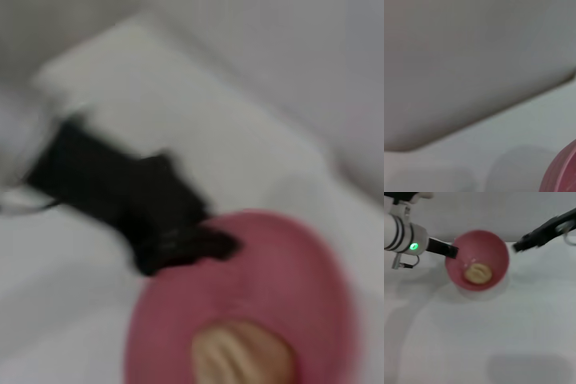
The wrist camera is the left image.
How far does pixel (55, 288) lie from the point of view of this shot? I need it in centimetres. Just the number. 47.6
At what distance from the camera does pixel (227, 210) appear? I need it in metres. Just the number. 0.497
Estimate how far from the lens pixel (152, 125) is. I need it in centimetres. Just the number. 58.8
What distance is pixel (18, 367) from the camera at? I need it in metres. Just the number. 0.434
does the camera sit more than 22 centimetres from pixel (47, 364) Yes
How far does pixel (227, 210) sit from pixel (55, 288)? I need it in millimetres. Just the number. 187
